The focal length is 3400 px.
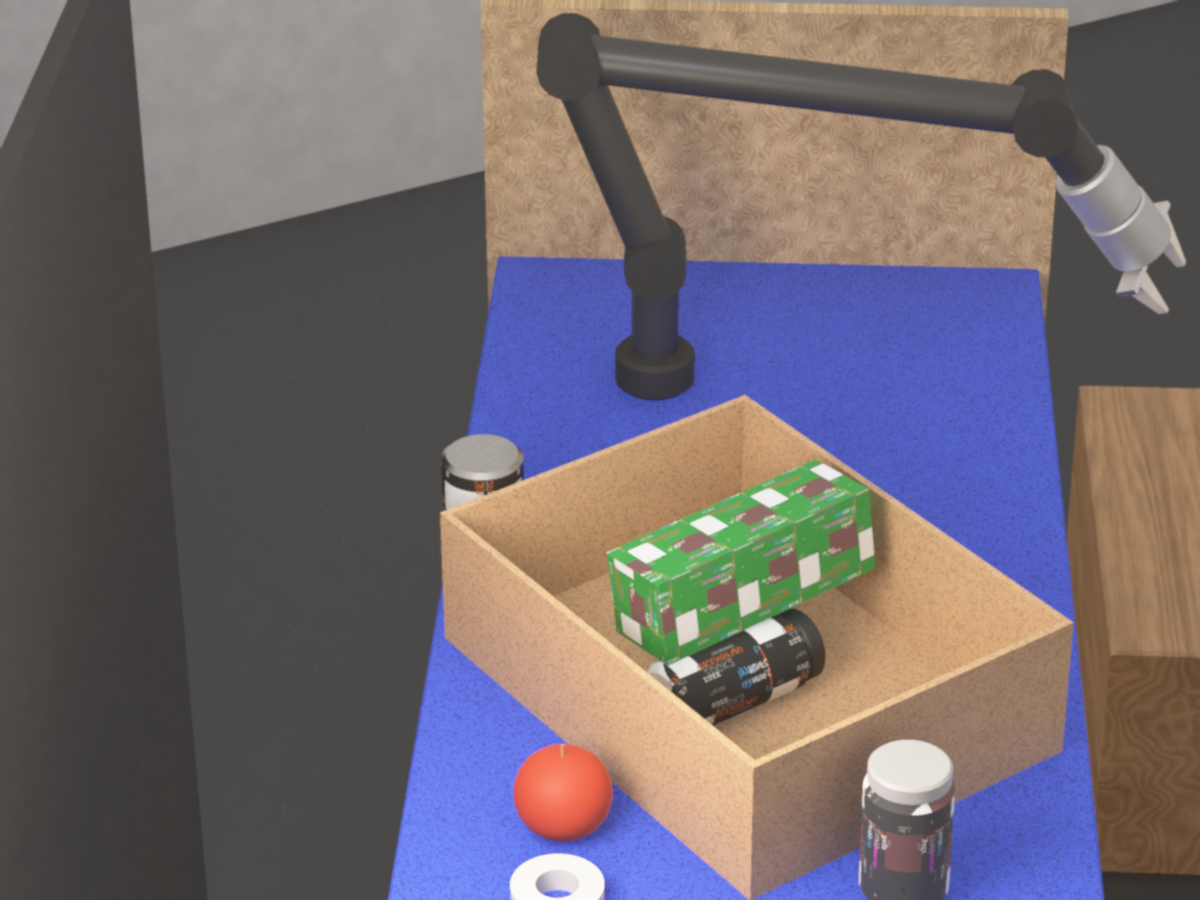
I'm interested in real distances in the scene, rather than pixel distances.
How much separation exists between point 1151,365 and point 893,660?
2303 mm

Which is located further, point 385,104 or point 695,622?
point 385,104

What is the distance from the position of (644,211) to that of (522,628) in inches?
19.27

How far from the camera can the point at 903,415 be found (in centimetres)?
299.9

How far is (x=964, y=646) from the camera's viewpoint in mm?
2642

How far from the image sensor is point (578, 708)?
8.421ft

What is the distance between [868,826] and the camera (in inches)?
94.60

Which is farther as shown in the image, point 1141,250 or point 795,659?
point 1141,250

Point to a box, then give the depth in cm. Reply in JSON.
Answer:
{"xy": [741, 561], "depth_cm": 258.2}

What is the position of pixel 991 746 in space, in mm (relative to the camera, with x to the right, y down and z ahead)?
(292, 221, 2532)

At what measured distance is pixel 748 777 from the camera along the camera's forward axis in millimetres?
2388

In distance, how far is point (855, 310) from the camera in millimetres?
3156

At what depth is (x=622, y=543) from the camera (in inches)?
109.55

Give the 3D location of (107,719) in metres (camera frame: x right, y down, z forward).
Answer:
(-0.454, 0.248, 3.131)

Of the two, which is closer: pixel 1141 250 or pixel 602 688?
pixel 602 688

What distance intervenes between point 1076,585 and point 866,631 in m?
1.544

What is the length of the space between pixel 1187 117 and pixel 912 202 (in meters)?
2.485

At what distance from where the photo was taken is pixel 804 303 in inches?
124.70
